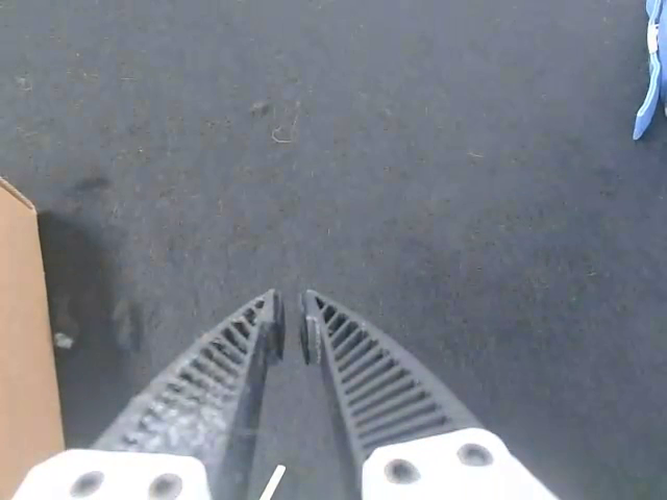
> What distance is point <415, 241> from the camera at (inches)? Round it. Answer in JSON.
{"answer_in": 8}
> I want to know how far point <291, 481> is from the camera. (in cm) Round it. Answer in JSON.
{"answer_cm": 18}
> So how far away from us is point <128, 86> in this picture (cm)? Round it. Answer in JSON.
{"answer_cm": 26}
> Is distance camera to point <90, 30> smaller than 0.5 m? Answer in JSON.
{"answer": true}
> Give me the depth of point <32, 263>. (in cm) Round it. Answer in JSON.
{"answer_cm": 21}
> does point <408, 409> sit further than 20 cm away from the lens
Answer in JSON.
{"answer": false}
